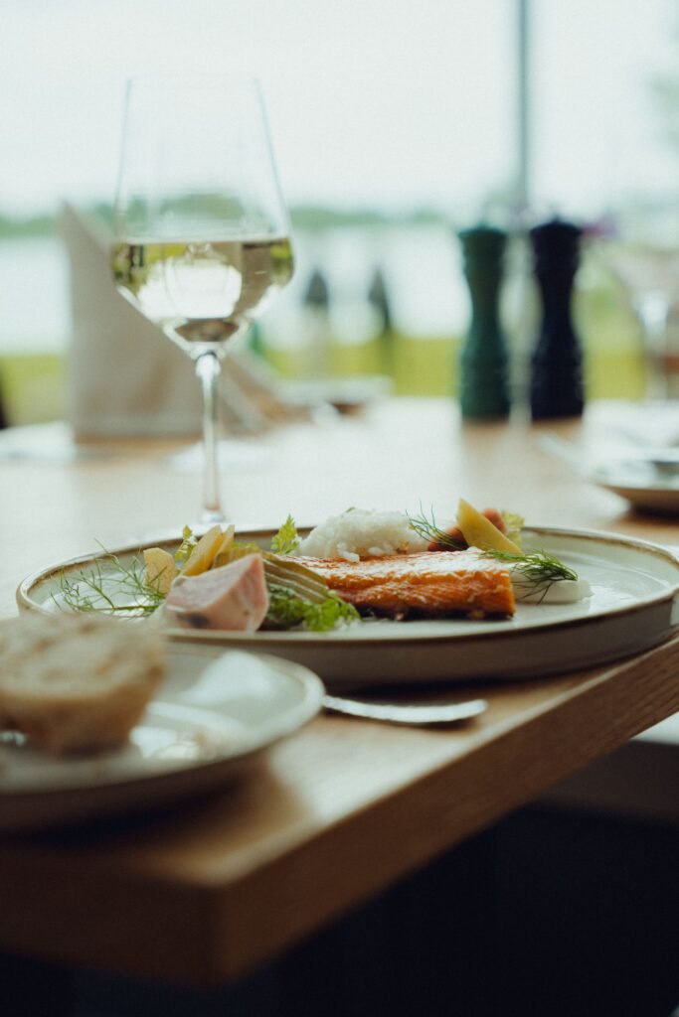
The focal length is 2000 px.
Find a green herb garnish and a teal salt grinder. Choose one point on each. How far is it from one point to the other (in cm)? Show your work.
Green herb garnish: pixel (110, 589), depth ~ 83.7 cm
Teal salt grinder: pixel (483, 328), depth ~ 161.8 cm
Difference in the image plane ~ 27.8 cm
Depth difference = 161.8 - 83.7 = 78.1 cm
Straight-line distance = sqrt(difference in the image plane**2 + depth difference**2) = sqrt(27.8**2 + 78.1**2) = 82.9 cm
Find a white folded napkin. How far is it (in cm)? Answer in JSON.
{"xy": [145, 361], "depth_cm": 154.4}
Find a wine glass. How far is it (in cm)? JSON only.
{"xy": [201, 224], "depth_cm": 100.7}
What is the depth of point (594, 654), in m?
0.777
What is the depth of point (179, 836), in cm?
67.5
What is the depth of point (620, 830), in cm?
153.1
